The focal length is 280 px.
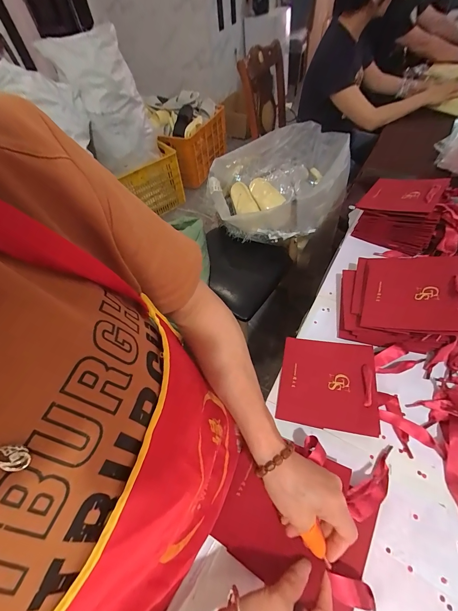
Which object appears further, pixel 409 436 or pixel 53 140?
pixel 409 436

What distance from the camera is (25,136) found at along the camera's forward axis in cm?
15.5

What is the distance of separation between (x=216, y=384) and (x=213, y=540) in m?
0.193

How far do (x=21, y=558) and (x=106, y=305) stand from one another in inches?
4.82

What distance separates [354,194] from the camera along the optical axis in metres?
0.995

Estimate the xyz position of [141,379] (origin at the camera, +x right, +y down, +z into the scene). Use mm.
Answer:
(-53, 45, 168)

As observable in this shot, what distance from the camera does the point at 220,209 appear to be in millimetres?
1235

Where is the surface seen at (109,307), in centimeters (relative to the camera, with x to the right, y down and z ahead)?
(-7.6, 0.1, 17.7)

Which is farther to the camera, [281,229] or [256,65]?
[256,65]

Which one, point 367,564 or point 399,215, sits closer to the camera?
point 367,564

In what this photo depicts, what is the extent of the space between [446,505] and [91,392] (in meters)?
0.442

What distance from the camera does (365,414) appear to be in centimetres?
39.4

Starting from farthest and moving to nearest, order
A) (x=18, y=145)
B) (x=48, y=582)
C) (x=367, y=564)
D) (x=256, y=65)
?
(x=256, y=65) → (x=367, y=564) → (x=18, y=145) → (x=48, y=582)

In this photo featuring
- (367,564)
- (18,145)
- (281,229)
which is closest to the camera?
(18,145)

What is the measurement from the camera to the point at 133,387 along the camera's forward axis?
16.2 centimetres

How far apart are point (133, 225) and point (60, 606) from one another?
21.8cm

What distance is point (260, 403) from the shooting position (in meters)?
0.306

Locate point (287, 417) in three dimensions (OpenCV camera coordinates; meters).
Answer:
(0.087, 0.167, 0.416)

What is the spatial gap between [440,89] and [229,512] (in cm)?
171.7

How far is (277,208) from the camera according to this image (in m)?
1.071

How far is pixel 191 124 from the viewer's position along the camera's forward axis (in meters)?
2.364

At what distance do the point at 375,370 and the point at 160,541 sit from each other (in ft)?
1.191

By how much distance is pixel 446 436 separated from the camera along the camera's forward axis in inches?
15.26
